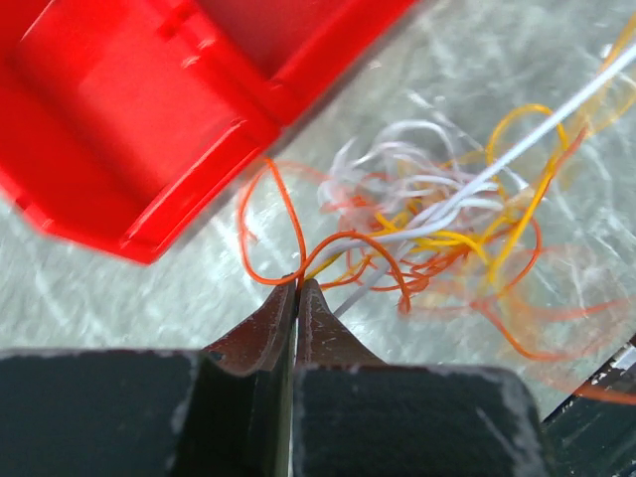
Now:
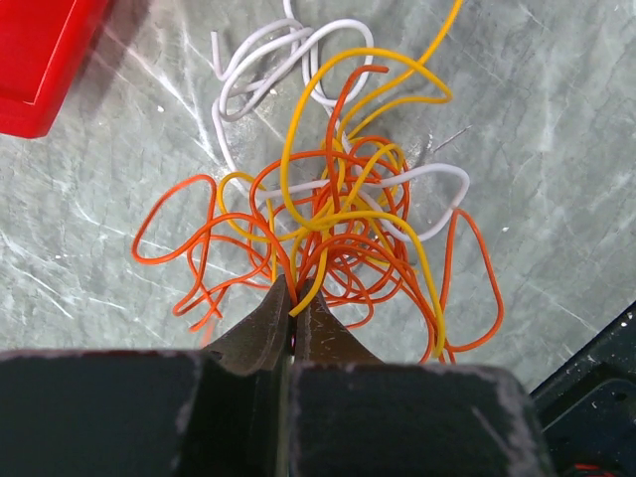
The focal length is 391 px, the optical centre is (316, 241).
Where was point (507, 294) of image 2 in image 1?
hidden
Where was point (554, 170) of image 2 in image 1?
[471, 328]
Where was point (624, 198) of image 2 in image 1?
[518, 353]
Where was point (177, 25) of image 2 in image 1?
[245, 209]
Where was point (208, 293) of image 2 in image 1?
hidden
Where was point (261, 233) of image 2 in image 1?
hidden
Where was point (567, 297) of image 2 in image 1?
hidden
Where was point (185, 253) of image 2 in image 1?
hidden
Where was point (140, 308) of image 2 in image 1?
hidden
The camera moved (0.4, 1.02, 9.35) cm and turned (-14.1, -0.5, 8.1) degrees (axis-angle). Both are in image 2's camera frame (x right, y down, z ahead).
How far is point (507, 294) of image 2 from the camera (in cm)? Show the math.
Same point in image 1: hidden, so can't triangulate
Estimated depth ≈ 19.7 cm
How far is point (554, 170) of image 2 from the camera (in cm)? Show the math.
Same point in image 1: (471, 328)
Lens distortion: small
With the camera's turn undone = (471, 328) rotated by (14.1, 0.5, -8.1) degrees = (476, 208)
Disparity in x = 476 - 554 = -78 px
Pixels from centre = 476 - 316 = 160 px
Depth = (focal length × move right - pixels from centre × move ahead) / disparity = (391 × 0.4 - 160 × 9.35) / (-78) = (156.4 - 1496) / (-78) = -1339.6 / (-78) = 17.2 cm
